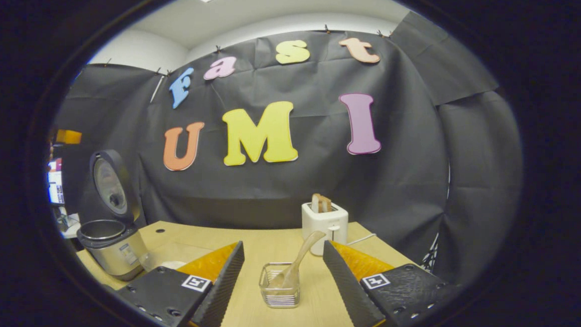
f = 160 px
<question>how far away is the surface at (x=198, y=212) from the camera in this shot
(Unit: inches)</question>
<answer>approx. 28.6 inches</answer>
<question>Does the camera see the surface at (x=200, y=97) from a shorter distance than the surface at (x=282, y=139)?</question>
<answer>nope</answer>
<question>Which one's further back, the surface at (x=240, y=136) or the surface at (x=317, y=210)?</question>
<answer>the surface at (x=240, y=136)</answer>
